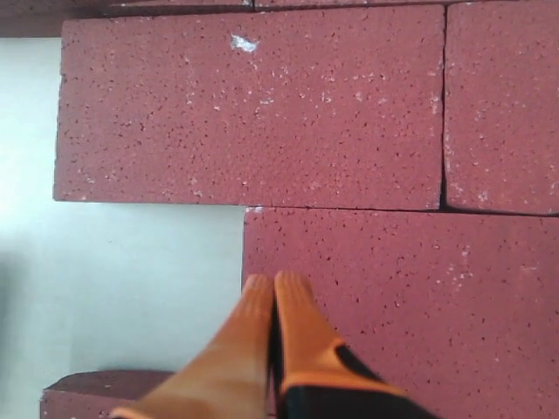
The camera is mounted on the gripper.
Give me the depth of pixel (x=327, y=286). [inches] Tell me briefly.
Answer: It's roughly 9.8 inches from the lens.
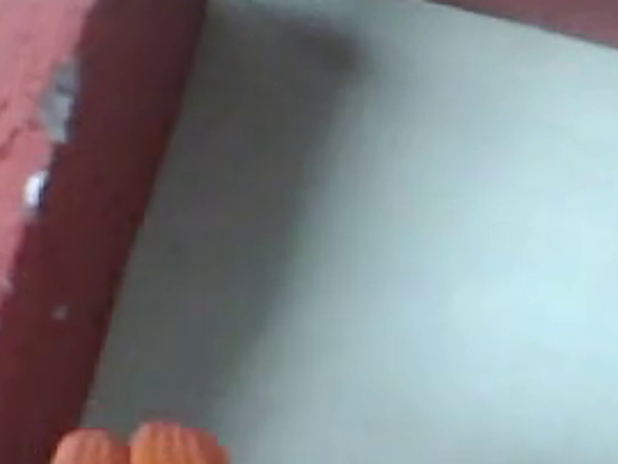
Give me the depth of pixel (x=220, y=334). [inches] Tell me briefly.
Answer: It's roughly 6.6 inches from the lens.
